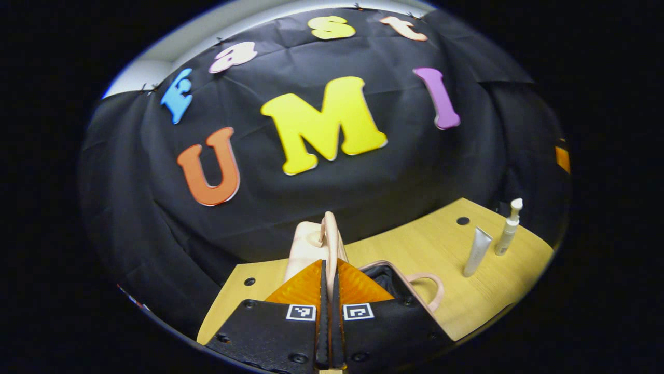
**What is the distance between the spot at x=439, y=218 and the spot at x=318, y=170, measured point to point in inches?**
About 20.3 inches.

**What is the distance between the spot at x=397, y=72 and the spot at x=273, y=230, measured point to point in inches?**
About 34.8 inches.

**Distance of the spot at x=377, y=156 relative to the spot at x=354, y=92 in inches?**
About 11.1 inches.

**If I'm looking through this camera, how far away is the spot at x=273, y=230 in inches?**
About 23.9 inches.

**What distance separates the spot at x=439, y=218 from the camera in inches?**
About 21.8 inches.

**Where along the depth axis is the spot at x=318, y=170, counting from the camera in inches?**
About 21.9 inches.

**What's the distance from my viewpoint to the spot at x=397, y=72 in inches?**
About 18.6 inches.

**Can you tell how far the spot at x=395, y=164 is from the camera in inches?**
About 22.1 inches.

